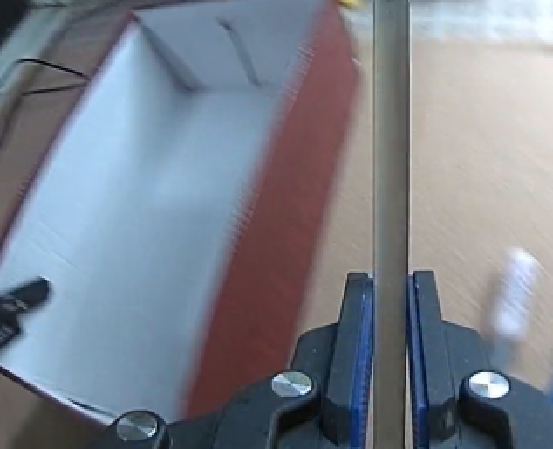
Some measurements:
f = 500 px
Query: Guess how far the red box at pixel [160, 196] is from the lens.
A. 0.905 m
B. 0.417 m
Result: B
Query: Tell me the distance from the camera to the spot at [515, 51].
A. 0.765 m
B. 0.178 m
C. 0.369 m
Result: C
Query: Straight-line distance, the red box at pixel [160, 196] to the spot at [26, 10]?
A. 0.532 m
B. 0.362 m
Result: A
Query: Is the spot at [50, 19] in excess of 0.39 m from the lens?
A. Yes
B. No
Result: A
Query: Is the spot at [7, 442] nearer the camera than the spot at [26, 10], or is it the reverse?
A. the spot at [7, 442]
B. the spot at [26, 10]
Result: A
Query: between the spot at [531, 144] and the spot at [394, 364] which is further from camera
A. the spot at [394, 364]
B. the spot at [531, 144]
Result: B
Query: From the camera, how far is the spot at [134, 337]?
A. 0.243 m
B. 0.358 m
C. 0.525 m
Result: B
